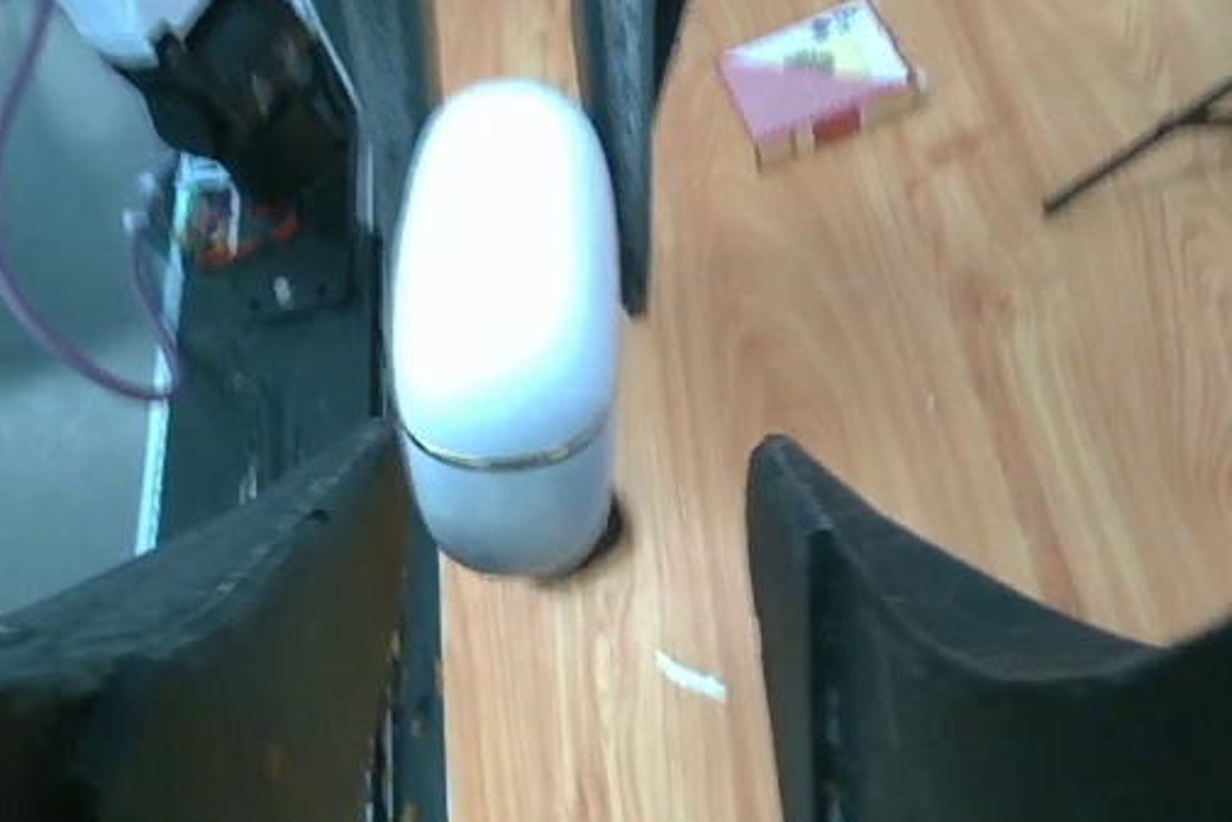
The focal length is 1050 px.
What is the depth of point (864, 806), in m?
0.08
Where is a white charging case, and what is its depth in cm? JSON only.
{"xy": [508, 237], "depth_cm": 10.0}
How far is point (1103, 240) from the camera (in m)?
0.49
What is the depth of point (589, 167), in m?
0.11
